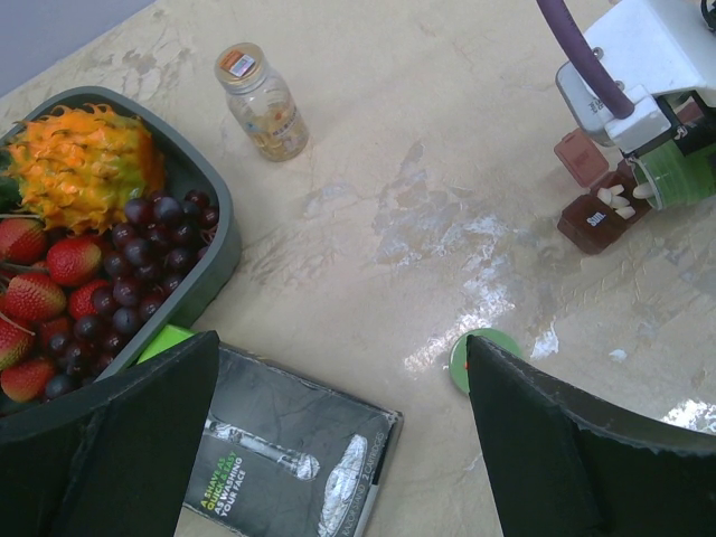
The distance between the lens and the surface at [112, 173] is 324 mm.
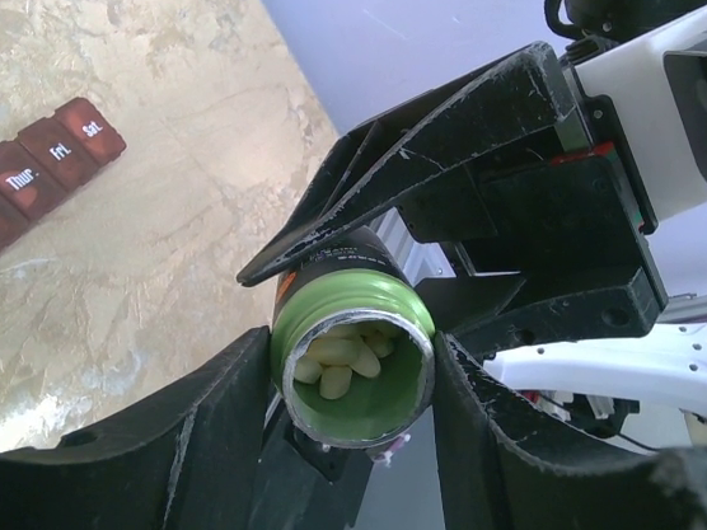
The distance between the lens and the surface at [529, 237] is 179 mm.
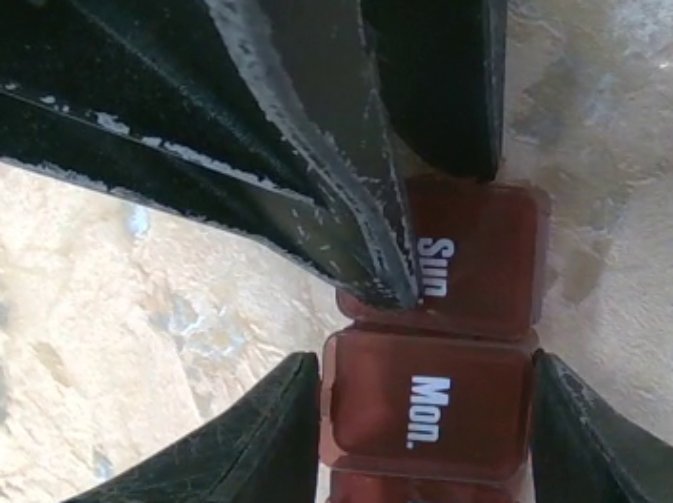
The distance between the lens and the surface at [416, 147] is 143 mm.
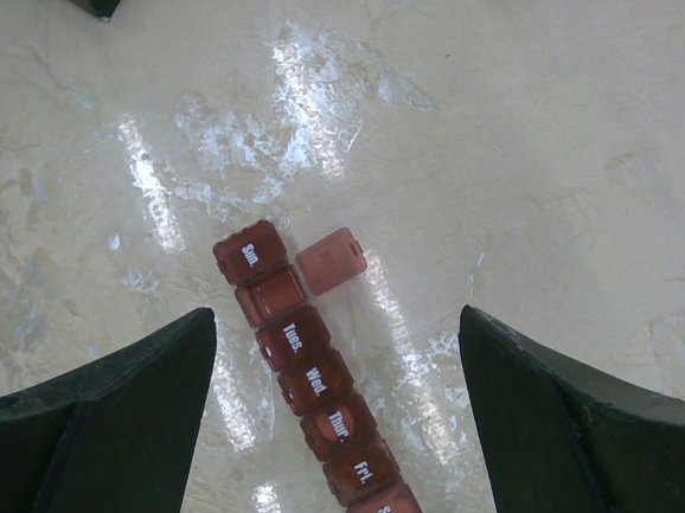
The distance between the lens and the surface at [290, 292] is 277 mm.
